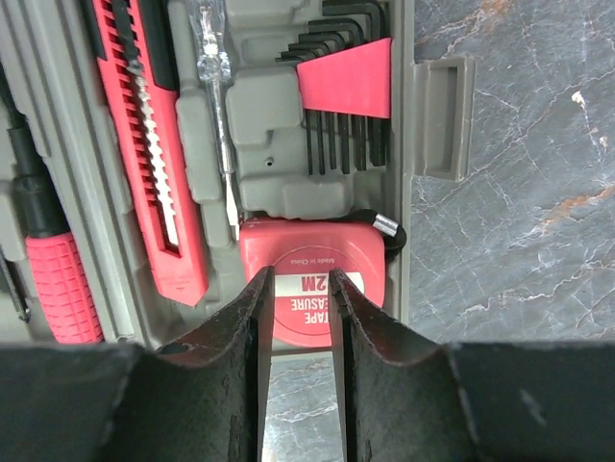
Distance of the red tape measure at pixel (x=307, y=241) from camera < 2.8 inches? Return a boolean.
False
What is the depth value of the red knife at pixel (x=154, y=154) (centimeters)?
Approx. 14.7 centimeters
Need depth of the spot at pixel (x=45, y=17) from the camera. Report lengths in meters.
Approx. 0.124 meters
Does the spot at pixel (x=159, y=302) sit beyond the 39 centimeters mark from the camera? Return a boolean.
False
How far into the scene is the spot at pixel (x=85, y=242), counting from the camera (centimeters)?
Approx. 14.9 centimeters
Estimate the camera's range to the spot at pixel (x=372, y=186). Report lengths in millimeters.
Approx. 165 millimeters
